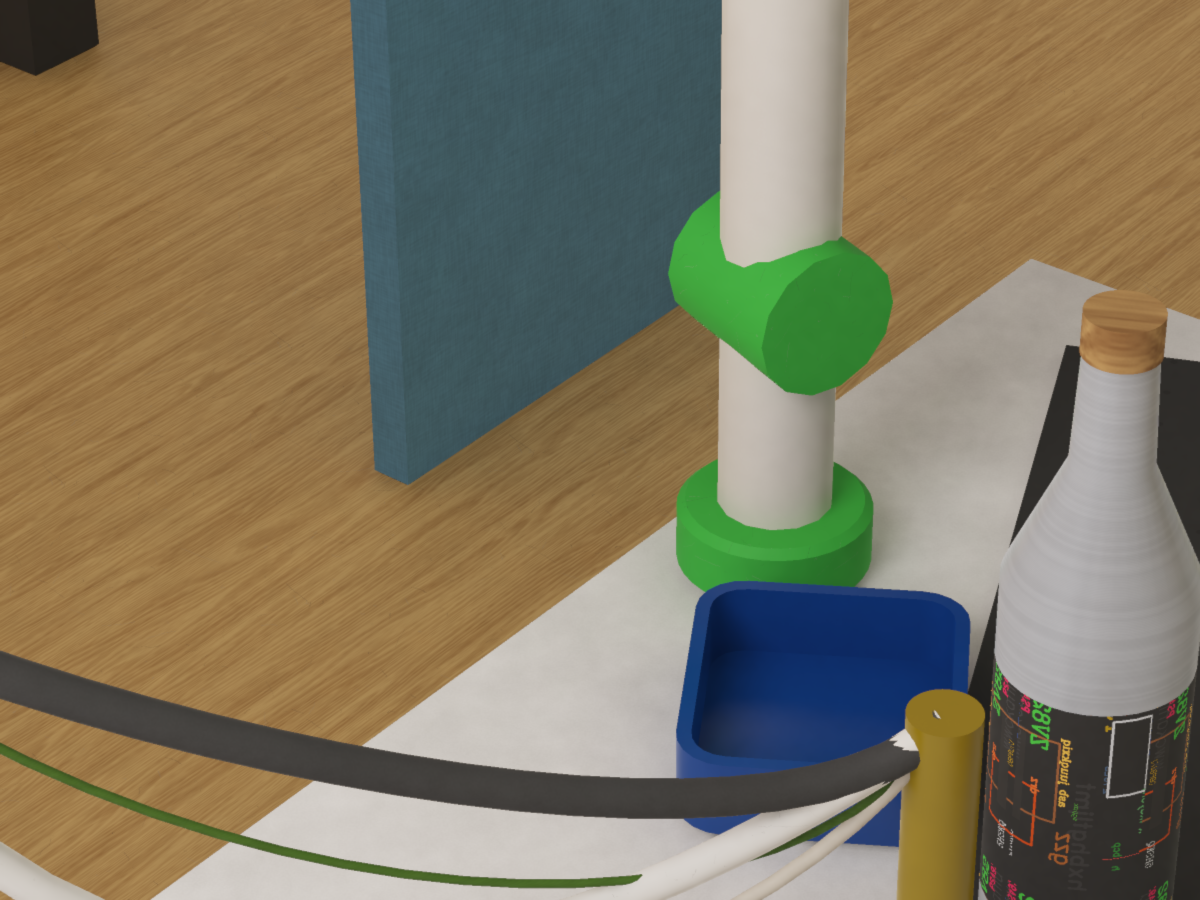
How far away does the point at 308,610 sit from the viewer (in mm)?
3186

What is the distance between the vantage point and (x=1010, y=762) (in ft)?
4.325

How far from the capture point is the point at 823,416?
61.93 inches

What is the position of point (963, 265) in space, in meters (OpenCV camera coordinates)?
(0.386, -0.196, 3.701)

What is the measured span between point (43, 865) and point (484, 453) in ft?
2.330

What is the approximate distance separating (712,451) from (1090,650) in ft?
7.010

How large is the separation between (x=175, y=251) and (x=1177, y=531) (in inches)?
101.07

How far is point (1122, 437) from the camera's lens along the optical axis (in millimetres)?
1244

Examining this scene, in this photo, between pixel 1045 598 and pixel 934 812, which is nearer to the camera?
pixel 934 812

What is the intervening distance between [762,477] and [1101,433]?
353 mm

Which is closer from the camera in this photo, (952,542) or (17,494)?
(952,542)

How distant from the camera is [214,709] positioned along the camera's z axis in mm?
3063

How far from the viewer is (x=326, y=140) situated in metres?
3.949

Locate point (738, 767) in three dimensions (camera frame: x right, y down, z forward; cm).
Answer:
(5.7, 13.1, 144.3)

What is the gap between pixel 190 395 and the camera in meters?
3.497

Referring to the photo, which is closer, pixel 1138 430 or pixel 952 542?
pixel 1138 430

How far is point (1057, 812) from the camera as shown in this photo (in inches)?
51.68
